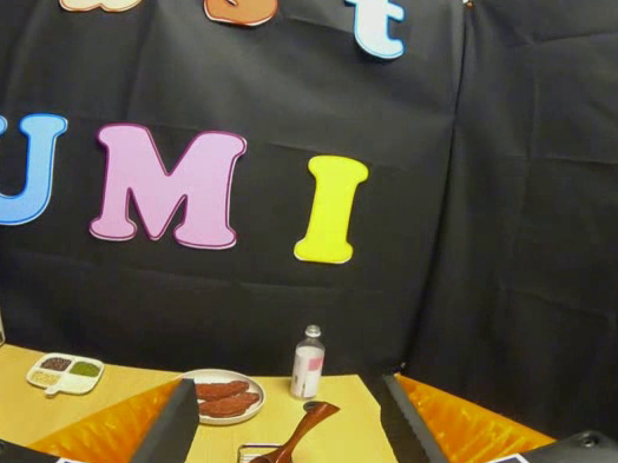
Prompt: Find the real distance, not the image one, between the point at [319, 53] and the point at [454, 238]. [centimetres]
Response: roughly 69.5 centimetres

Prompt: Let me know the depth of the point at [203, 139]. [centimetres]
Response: roughly 83.3 centimetres

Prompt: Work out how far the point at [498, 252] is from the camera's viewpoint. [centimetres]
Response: roughly 91.1 centimetres

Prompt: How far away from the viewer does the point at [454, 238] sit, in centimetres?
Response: roughly 102.7 centimetres

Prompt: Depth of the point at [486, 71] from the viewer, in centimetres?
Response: roughly 100.7 centimetres

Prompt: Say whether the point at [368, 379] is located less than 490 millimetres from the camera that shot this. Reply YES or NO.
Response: NO

